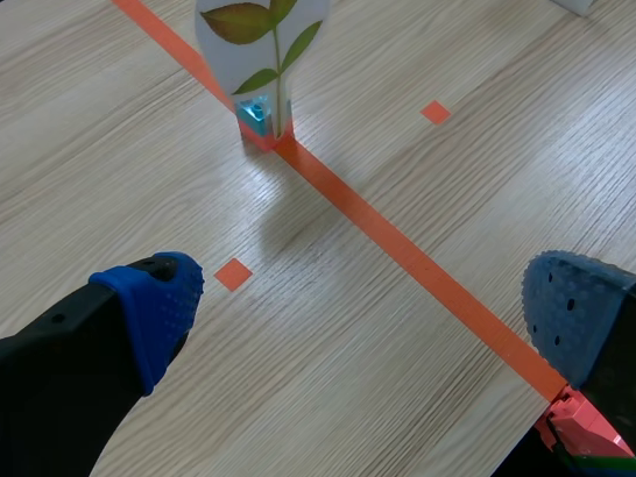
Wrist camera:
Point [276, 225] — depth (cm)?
Close to 34.6 centimetres.
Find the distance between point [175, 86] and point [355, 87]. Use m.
About 0.160 metres, straight-line.
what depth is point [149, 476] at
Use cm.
Around 27.5 centimetres.
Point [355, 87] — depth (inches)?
15.8 inches.
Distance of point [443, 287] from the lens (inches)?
Depth: 12.5 inches.
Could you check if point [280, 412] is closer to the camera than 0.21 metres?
nope
